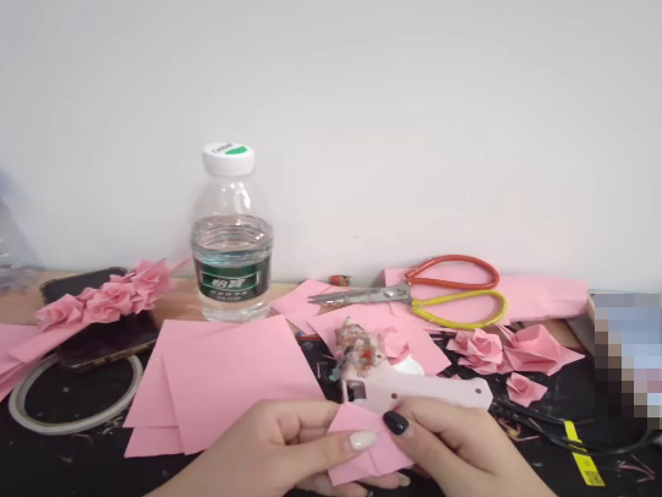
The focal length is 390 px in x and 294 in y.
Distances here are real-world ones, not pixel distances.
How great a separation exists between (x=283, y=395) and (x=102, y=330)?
184 mm

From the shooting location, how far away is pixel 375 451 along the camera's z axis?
229 mm

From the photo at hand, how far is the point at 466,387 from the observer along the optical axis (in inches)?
11.79

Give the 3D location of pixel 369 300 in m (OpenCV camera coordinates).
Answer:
(0.042, 0.072, 0.411)

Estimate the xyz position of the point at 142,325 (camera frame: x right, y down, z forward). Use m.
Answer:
(-0.171, 0.093, 0.364)

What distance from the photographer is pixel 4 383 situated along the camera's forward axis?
11.49 inches

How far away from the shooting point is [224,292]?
323 millimetres

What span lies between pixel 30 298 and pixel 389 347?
35.3 centimetres

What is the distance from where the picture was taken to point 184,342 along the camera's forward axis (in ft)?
1.08

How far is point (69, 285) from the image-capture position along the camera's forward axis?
39.8cm

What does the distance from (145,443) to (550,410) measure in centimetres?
31.5

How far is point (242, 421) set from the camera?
23.4 centimetres

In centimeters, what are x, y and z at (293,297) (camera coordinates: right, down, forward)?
(-4.0, 6.9, 42.1)

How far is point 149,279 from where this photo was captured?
1.167 ft

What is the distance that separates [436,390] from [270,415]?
0.441 feet

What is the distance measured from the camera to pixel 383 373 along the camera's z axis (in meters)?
0.31

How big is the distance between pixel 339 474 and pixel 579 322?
0.33 meters
